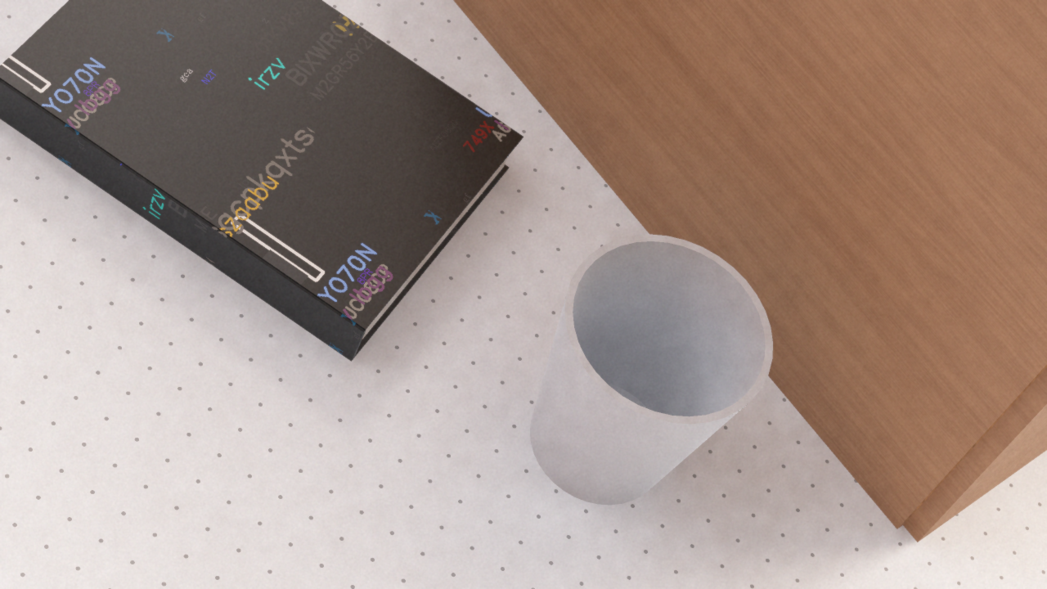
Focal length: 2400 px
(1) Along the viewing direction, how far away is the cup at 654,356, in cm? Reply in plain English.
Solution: The image puts the cup at 654,356 at a depth of 93.3 centimeters.
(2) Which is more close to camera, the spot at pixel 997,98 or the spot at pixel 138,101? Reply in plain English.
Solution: Between the spot at pixel 997,98 and the spot at pixel 138,101, the one closer to the camera is the spot at pixel 997,98.
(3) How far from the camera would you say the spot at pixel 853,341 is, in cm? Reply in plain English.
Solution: The z-distance from the camera to the spot at pixel 853,341 is 92.6 centimeters.
